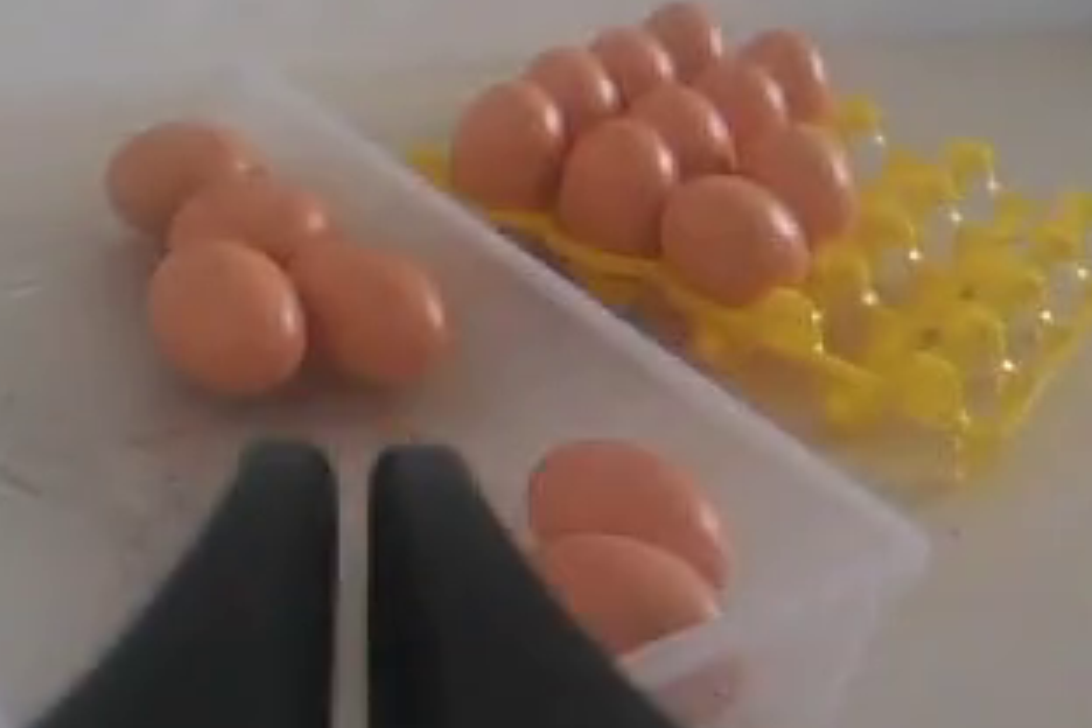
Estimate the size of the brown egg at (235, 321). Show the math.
Actual size ≈ 5.3 cm
Edge pixels: (151, 279), (301, 354)
Size in the image = √((301 - 151)² + (354 - 279)²) = 168 px
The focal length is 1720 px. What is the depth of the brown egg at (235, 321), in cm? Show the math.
Depth = focal length · actual size / size in the image = 1720 · 5.3 / 168 = 54.3 cm
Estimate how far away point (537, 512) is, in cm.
47.3
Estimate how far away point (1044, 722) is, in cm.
45.8
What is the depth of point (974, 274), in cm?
65.0
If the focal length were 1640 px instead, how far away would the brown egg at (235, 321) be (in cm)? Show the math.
Depth = focal length · actual size / size in the image = 1640 · 5.3 / 168 = 51.7 cm
